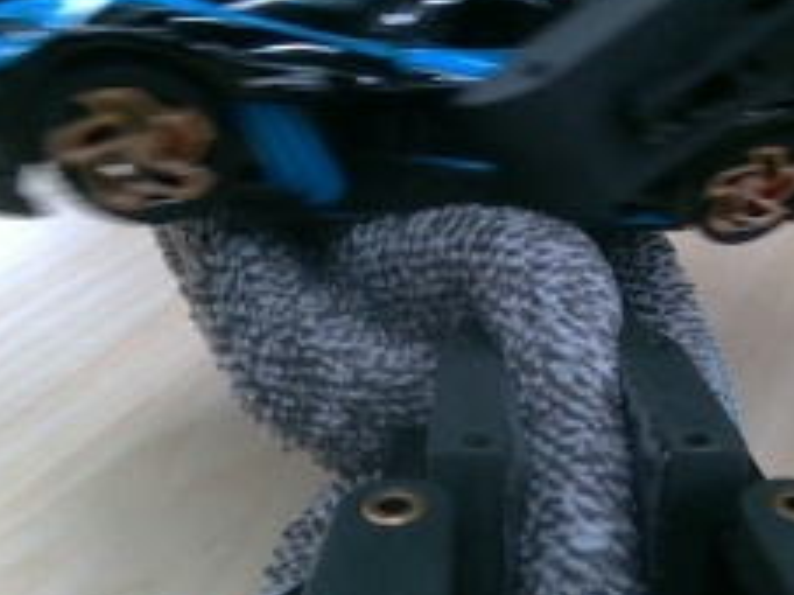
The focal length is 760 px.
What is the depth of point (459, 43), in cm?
10.1
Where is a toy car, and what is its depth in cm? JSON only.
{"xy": [229, 64], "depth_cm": 8.5}
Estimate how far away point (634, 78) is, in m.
0.09
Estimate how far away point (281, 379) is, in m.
0.10
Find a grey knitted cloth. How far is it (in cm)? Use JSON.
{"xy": [330, 306], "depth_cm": 10.6}
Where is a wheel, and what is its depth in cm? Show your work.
Location: (141, 141)
Edge pixels: (75, 71), (201, 207)
Span in pixels = sqrt((201 - 75)^2 + (207 - 71)^2) = 185 px
True span: about 2.0 cm
Depth = focal length * true span / span in pixels = 760 * 2.0 / 185 = 8.2 cm
